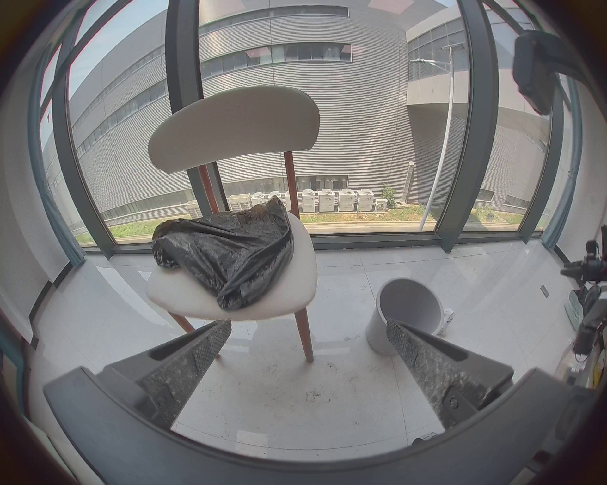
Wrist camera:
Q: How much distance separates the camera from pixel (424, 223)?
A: 95.9 cm
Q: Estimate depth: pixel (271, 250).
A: 30.0 cm
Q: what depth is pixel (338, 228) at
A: 98.9 cm
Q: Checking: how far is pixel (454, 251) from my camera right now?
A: 90.6 cm
